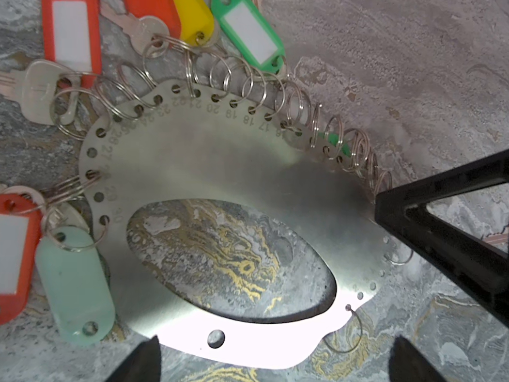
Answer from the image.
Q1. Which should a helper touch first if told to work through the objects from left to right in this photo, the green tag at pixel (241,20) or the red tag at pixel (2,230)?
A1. the red tag

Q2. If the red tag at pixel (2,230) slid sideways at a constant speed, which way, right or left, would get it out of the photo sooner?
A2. left

